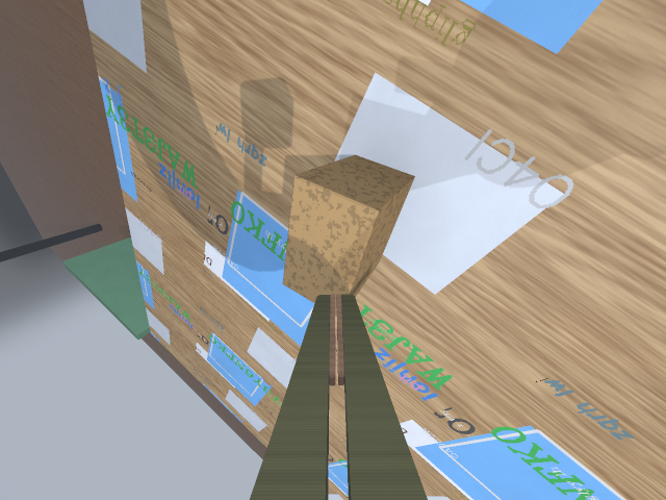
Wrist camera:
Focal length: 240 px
Operator: Is point <29, 25> further away from the camera than the box at <341, 225>?
Robot: yes
Operator: Depth order question: does point <407, 391> come after point <244, 156> going away from the camera?
Robot: yes
Operator: Tell me the distance from the camera to point <561, 242>. [cm] Round it.
Robot: Approximately 12 centimetres.
Operator: Can you tell how far point <269, 306> is from the camera? [cm] Round it.
Robot: About 29 centimetres from the camera.
Operator: Guess how far point <511, 84> is from the lens. [cm] Round it.
Robot: Maybe 11 centimetres.
Operator: Say the depth of point <184, 120>. [cm] Round it.
Robot: It's roughly 22 centimetres from the lens.
Operator: What is the true 3D distance from point <269, 306> to the box at <341, 225>? [cm] Round it.
Robot: Roughly 22 centimetres.
